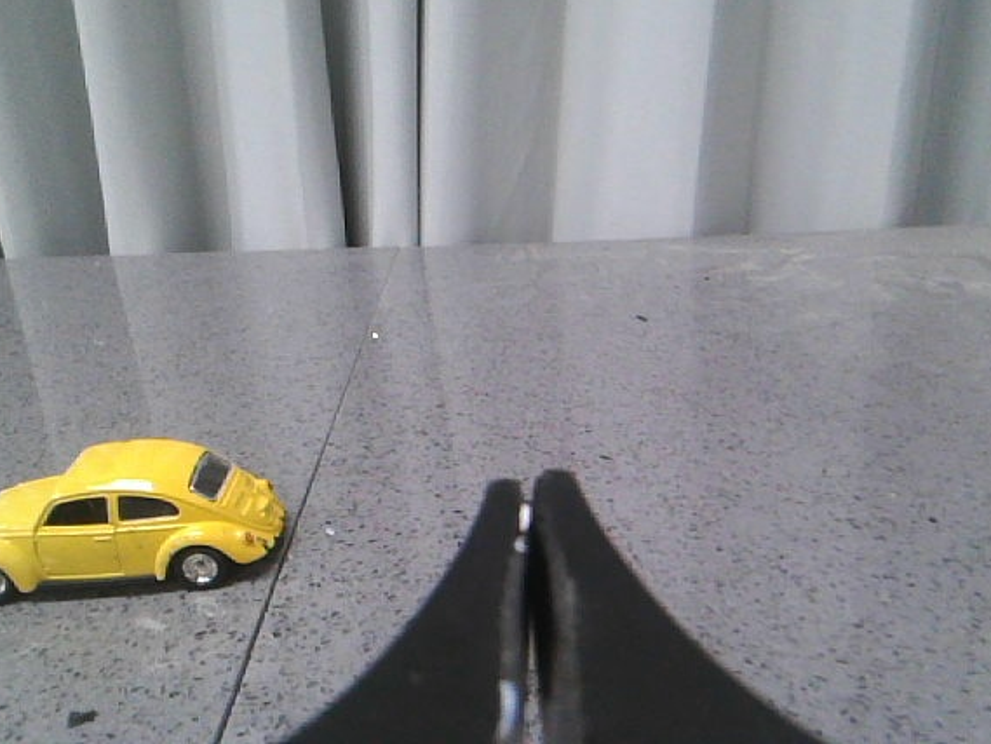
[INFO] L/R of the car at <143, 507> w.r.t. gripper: left
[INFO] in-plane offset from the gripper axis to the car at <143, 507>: 0.129 m to the left and 0.091 m down
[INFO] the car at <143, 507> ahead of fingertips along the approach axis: 0.144 m
